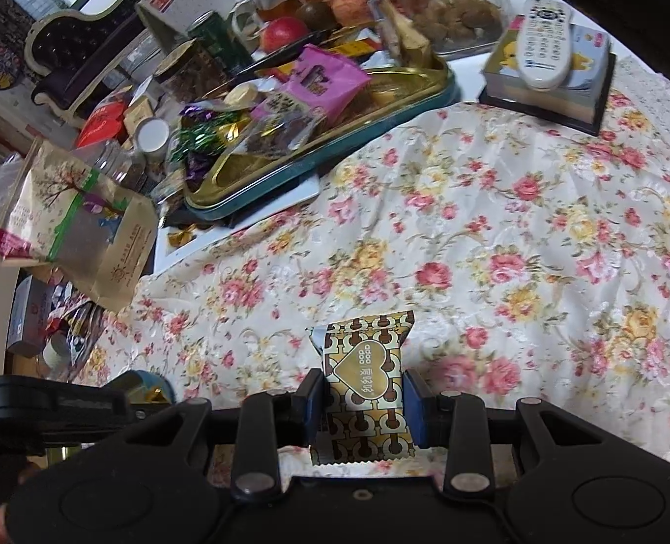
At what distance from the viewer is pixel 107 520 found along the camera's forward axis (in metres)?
0.039

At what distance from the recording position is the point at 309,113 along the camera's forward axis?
319mm

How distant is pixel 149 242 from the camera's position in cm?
43.0

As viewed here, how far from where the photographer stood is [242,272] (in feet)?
1.193

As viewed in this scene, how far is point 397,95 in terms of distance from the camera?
336mm

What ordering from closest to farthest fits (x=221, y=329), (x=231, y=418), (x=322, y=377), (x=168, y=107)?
(x=231, y=418) → (x=322, y=377) → (x=221, y=329) → (x=168, y=107)

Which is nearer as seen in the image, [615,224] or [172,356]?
[615,224]

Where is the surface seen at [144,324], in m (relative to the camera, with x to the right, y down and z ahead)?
(-0.226, 0.059, 0.388)

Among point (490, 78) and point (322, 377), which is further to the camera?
point (490, 78)

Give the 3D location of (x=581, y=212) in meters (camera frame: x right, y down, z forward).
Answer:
(0.191, -0.049, 0.237)

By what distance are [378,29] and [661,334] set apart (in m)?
0.377

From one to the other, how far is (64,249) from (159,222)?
0.447ft

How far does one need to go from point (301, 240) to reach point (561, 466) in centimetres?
30.2

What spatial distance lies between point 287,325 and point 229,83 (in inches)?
11.43

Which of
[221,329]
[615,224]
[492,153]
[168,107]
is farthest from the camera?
[168,107]

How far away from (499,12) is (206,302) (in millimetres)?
461

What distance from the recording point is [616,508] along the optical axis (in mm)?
37

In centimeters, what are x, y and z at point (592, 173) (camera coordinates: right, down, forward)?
(21.1, -8.5, 24.2)

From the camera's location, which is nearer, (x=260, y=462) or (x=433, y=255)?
(x=260, y=462)

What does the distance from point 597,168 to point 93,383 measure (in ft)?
2.003

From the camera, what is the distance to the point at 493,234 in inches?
10.46

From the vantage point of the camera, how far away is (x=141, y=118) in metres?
0.519

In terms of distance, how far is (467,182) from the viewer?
0.938 ft
